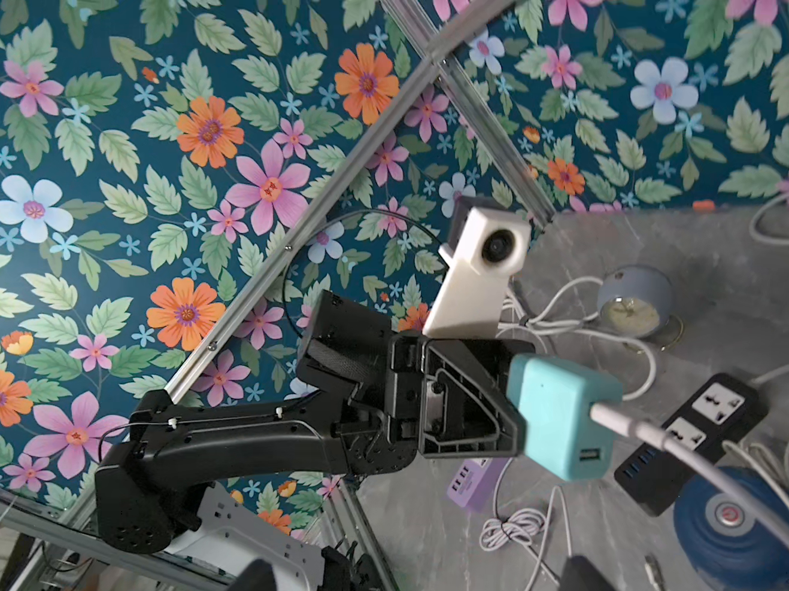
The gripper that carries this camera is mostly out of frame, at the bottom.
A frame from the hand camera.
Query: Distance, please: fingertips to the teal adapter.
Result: Approximately 3.7 in
